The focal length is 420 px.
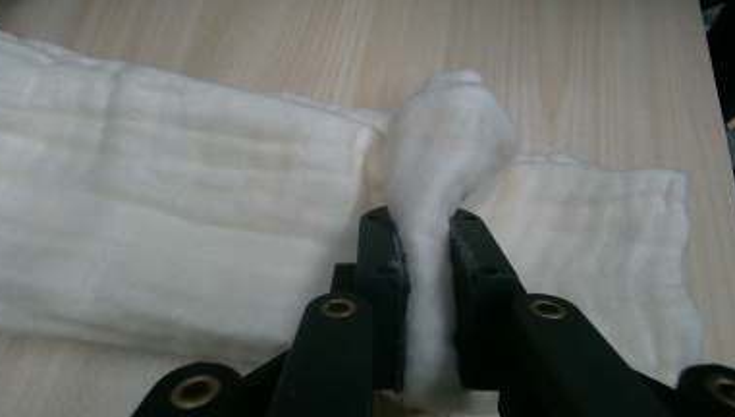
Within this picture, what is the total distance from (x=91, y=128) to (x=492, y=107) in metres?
0.100

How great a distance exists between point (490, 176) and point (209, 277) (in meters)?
0.071

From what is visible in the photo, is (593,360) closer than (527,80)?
Yes

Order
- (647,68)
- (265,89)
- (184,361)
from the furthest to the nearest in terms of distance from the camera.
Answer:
1. (647,68)
2. (265,89)
3. (184,361)

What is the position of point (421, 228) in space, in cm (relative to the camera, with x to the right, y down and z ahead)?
(1.2, 0.4, 9.1)

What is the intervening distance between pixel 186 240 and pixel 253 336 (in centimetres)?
2.6

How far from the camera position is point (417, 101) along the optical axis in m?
0.110

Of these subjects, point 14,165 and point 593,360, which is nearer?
point 593,360

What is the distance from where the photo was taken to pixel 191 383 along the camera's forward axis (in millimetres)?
57

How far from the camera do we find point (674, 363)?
0.303ft

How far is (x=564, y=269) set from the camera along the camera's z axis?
0.101 meters

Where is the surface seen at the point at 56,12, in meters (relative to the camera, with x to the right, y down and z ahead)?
(-0.099, -0.063, 0.137)

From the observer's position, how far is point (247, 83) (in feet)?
0.440

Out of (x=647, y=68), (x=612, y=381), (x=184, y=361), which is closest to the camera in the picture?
(x=612, y=381)

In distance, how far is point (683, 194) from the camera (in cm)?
13.0

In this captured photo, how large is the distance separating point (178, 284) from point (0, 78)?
85mm

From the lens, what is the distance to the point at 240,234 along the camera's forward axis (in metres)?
0.095

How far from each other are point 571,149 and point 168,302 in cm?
12.9

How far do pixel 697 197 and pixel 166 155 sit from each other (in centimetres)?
16.2

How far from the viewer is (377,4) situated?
0.153 meters

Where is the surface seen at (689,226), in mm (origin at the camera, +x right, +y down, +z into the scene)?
(102, 6, 128)

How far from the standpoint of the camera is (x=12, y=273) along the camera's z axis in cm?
9.9
